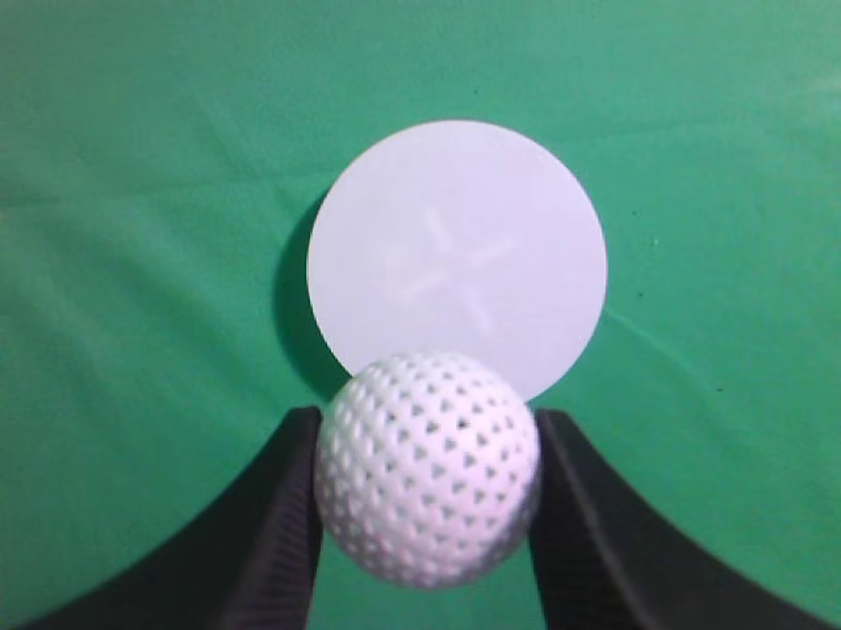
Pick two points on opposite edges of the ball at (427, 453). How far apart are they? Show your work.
Actual size ≈ 3.5 cm
Edge pixels: (427, 352), (427, 587)
Size in pixels = 587 - 352 = 235 px
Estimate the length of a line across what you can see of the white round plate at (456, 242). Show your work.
Actual size ≈ 11.9 cm
Edge pixels: (312, 232), (606, 276)
Size in pixels = √((606 - 312)² + (276 - 232)²) = 297 px
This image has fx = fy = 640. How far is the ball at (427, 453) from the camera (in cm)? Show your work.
Distance = focal length · actual size / size in pixels = 640 · 3.5 / 235 = 9.5 cm
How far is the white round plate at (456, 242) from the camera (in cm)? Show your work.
Distance = focal length · actual size / size in pixels = 640 · 11.9 / 297 = 25.6 cm
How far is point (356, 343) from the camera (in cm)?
26.0
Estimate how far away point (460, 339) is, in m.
0.259
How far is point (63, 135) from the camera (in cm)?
29.9
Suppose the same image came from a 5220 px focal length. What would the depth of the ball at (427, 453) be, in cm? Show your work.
Distance = focal length · actual size / size in pixels = 5220 · 3.5 / 235 = 77.7 cm
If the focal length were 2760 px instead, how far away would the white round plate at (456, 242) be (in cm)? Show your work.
Distance = focal length · actual size / size in pixels = 2760 · 11.9 / 297 = 110.6 cm
